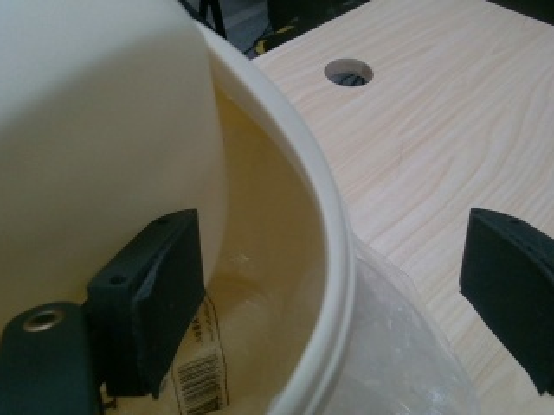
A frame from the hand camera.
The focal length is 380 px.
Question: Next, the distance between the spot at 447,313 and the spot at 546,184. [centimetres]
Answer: ~15 centimetres.

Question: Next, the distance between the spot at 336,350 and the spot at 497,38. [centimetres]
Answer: ~47 centimetres.

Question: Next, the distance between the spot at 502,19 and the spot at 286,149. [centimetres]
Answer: ~49 centimetres.

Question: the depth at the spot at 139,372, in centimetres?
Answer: ~7 centimetres.

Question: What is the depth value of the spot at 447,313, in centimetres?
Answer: ~23 centimetres.

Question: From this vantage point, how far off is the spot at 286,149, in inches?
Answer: ~4 inches.

